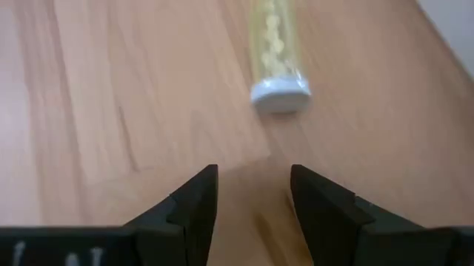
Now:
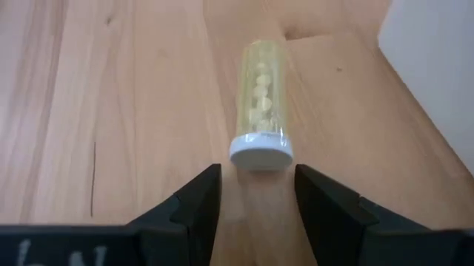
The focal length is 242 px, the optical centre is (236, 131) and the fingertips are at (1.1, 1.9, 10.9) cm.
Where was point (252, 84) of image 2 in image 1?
[263, 25]
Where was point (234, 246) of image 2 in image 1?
[265, 179]
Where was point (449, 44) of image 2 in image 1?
out of view
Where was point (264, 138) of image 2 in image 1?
[281, 82]
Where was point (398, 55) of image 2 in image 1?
out of view
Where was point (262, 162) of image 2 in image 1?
[281, 105]
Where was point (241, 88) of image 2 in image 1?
[251, 30]
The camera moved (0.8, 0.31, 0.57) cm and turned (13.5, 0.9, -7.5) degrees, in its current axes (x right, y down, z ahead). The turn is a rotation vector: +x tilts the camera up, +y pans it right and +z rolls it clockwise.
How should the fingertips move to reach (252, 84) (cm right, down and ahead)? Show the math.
Match in image 1: (263, 25)
Lens distortion: small
With the camera's turn undone = (263, 25) rotated by (-13.5, -0.9, 7.5) degrees = (267, 91)
Parallax in x = 267 - 252 = 15 px
Pixels from centre = 267 - 236 = 31 px
Depth = (focal length * move right - pixels from centre * move ahead) / parallax = (242 * 0.8 - 31 * 0.57) / 15 = (193.6 - 17.67) / 15 = 175.93 / 15 = 11.7 cm
Right of the camera = (x - centre x) * depth / focal length = (252 - 236) * 11.7 / 242 = 0.8 cm
Down from the camera = (y - centre y) * depth / focal length = (84 - 131) * 11.7 / 242 = -2.3 cm
From the fingertips = (right, down, depth) - fingertips = (0.8, -2.3, 11.7) - (1.1, 1.9, 10.9) = (-0.3, -4.2, 0.8) cm
Between the fingers? no
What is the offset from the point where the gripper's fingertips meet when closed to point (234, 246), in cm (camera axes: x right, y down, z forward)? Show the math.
Match in image 1: (265, 179)
Lens distortion: small
With the camera's turn undone = (265, 179) rotated by (-13.5, -0.9, 7.5) degrees = (252, 246)
Parallax in x = 252 - 234 = 18 px
Pixels from centre = 252 - 236 = 16 px
Depth = (focal length * move right - pixels from centre * move ahead) / parallax = (242 * 0.8 - 16 * 0.57) / 18 = (193.6 - 9.12) / 18 = 184.48 / 18 = 10.2 cm
Right of the camera = (x - centre x) * depth / focal length = (234 - 236) * 10.2 / 242 = -0.1 cm
Down from the camera = (y - centre y) * depth / focal length = (246 - 131) * 10.2 / 242 = 4.8 cm
From the fingertips = (right, down, depth) - fingertips = (-0.1, 4.8, 10.2) - (1.1, 1.9, 10.9) = (-1.2, 2.9, -0.7) cm
Between the fingers? no
